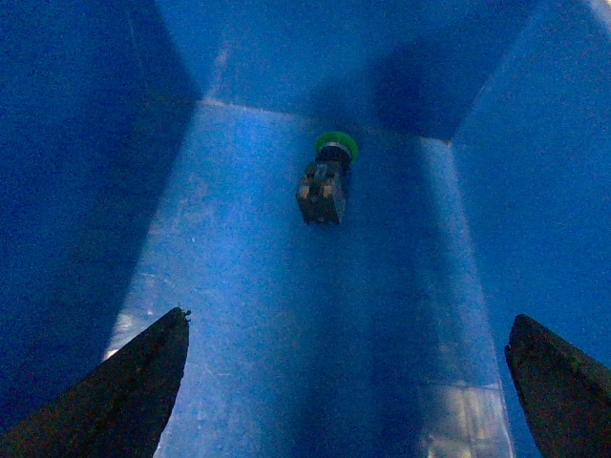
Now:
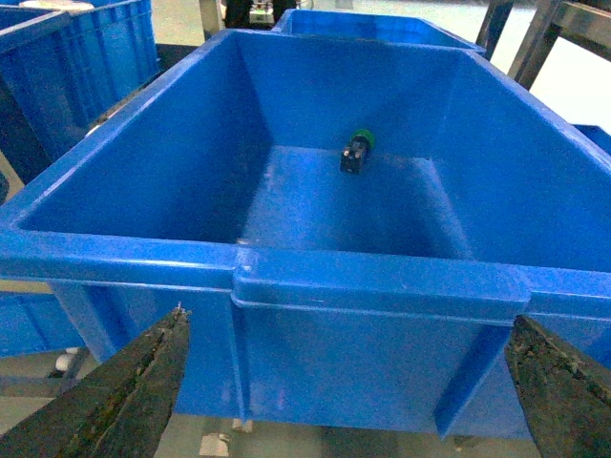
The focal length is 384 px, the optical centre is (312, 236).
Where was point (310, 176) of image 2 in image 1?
[252, 180]
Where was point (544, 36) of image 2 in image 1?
out of view
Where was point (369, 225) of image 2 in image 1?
[341, 301]
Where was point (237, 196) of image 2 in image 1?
[117, 226]
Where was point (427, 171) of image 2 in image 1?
[441, 168]
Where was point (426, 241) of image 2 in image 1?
[429, 340]
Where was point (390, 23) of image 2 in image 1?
out of view
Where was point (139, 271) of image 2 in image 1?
out of view
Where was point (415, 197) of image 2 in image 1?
[420, 232]
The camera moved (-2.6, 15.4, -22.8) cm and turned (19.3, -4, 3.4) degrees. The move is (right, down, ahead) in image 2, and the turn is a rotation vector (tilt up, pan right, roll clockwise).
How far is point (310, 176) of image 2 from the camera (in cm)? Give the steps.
In image 1: (252, 180)
Lens distortion: small
Without the rotation = (252, 180) rotated by (-19.3, 4, -3.4) degrees = (280, 313)
Disparity in y = 313 − 176 = 137 px
Pixels from centre = 313 − 236 = 77 px
Depth = (focal length × move down − pixels from centre × move ahead) ÷ disparity = (384 × 15.4 − 77 × (-22.8)) ÷ 137 = (5913.6 − (-1755.6)) ÷ 137 = 7669.2 ÷ 137 = 56.0 cm
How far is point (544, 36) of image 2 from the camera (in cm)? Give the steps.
In image 1: out of view, so can't triangulate
Depth by eye ≈ 84.6 cm
